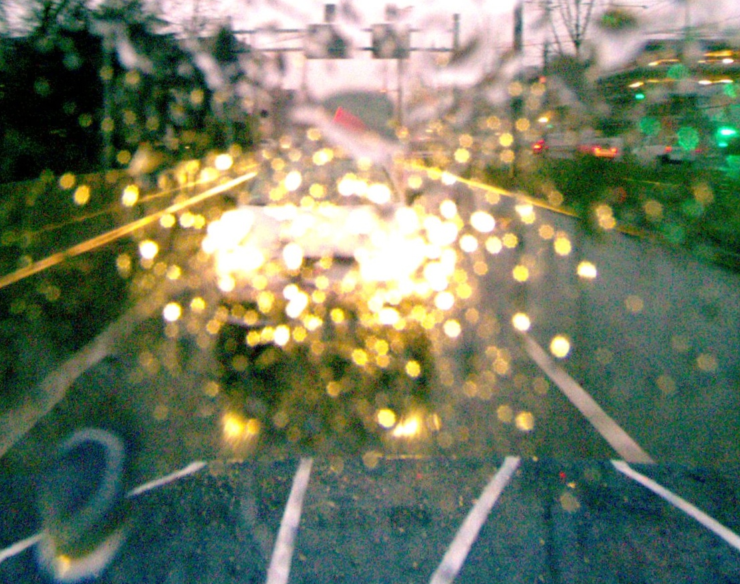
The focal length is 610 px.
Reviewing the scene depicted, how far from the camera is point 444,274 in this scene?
286 inches

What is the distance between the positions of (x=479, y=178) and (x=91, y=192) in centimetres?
1419

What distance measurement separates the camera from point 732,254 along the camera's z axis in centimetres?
801

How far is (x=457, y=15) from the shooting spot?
1093 inches

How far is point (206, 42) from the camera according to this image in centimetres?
2796

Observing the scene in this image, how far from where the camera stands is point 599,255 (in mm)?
8685

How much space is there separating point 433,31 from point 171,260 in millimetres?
23611

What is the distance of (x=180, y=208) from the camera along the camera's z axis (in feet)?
45.2

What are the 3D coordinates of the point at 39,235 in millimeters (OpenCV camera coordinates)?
(-5143, -823, 9024)

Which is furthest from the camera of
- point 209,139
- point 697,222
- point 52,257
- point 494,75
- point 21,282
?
point 209,139

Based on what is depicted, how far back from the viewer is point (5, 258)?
7.88 m

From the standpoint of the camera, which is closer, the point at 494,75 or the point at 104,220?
the point at 104,220

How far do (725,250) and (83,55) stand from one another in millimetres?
20297

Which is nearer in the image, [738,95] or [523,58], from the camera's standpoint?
[523,58]

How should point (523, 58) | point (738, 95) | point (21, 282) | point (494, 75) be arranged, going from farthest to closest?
1. point (738, 95)
2. point (494, 75)
3. point (523, 58)
4. point (21, 282)

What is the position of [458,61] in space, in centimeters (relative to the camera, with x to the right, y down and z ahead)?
(426, -1103, 2829)

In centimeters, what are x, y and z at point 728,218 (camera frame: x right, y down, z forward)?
(643, -141, 1172)

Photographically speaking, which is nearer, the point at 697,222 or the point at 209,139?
the point at 697,222

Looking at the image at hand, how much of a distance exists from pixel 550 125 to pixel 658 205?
38496 millimetres

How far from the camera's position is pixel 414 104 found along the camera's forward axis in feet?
141

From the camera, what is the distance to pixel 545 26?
1420 centimetres

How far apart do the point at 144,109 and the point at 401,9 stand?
47.9 feet

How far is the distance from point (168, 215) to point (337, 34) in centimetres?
1886
